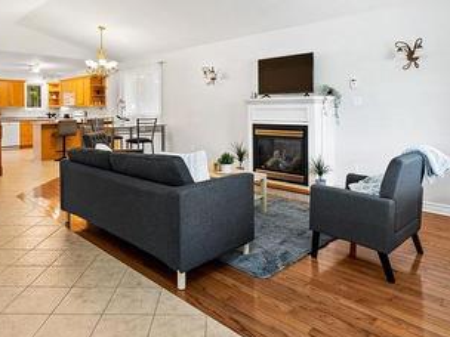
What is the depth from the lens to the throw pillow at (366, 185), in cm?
280.1
